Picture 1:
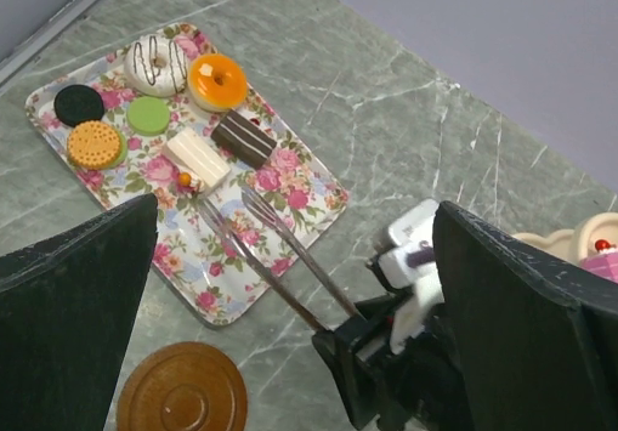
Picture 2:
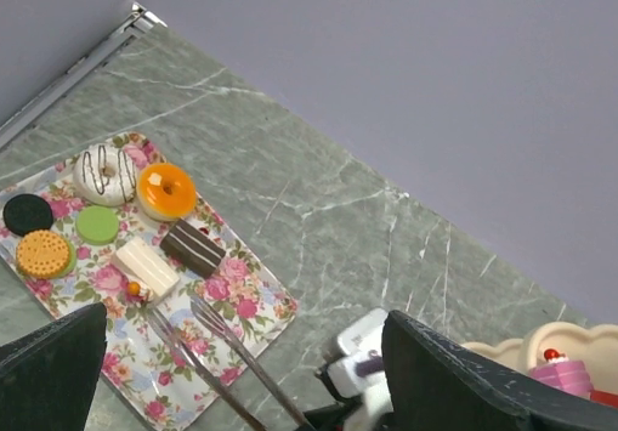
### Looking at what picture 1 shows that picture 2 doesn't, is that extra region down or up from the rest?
down

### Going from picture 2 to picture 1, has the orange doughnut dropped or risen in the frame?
risen

